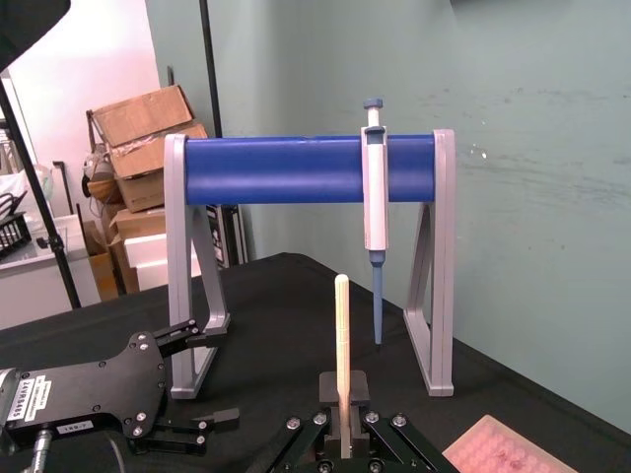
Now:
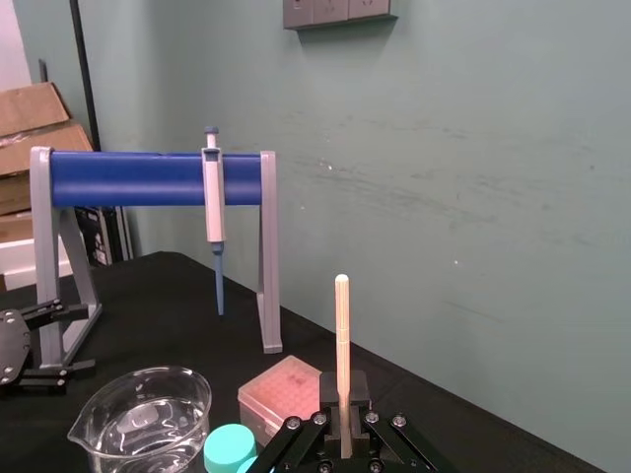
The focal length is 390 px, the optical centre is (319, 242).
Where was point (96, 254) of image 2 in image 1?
[214, 251]
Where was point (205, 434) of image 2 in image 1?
out of view
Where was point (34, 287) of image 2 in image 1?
[165, 290]
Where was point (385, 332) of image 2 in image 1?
[553, 362]
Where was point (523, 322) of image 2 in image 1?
out of view
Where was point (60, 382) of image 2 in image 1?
[200, 440]
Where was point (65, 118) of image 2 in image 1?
[189, 118]
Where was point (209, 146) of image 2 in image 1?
[371, 124]
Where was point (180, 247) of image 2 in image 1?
[297, 248]
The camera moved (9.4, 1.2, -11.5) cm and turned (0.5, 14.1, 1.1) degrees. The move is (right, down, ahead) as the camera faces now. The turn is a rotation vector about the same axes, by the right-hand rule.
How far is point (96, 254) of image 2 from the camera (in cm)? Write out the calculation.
In image 1: (214, 251)
Lens distortion: small
Without the rotation = (214, 251) rotated by (-0.5, -14.1, -1.1) degrees = (102, 259)
Shift in x = 102 − 96 = 6 px, too small to triangulate
Depth ≈ 164.8 cm
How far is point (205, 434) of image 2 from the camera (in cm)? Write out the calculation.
In image 1: out of view, so can't triangulate
Depth ≈ 29.0 cm
